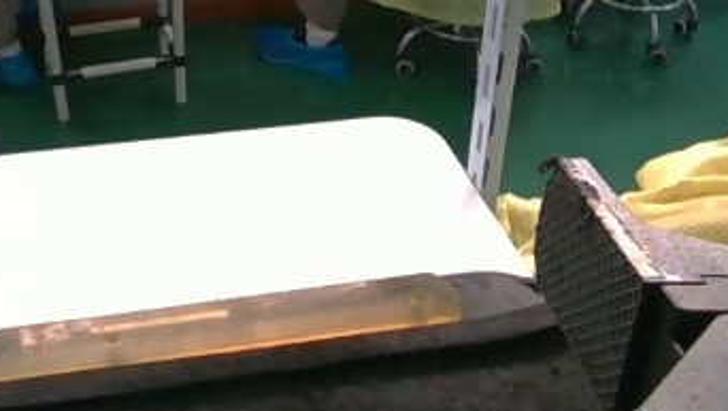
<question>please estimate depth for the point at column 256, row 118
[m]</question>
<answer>About 2.32 m</answer>
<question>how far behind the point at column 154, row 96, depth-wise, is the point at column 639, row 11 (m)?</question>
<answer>About 0.39 m</answer>
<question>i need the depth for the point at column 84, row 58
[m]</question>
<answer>About 2.31 m</answer>
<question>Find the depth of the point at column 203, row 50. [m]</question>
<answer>About 2.59 m</answer>
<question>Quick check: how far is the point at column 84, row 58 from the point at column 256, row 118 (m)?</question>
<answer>About 0.48 m</answer>
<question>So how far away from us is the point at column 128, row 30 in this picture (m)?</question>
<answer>About 2.40 m</answer>
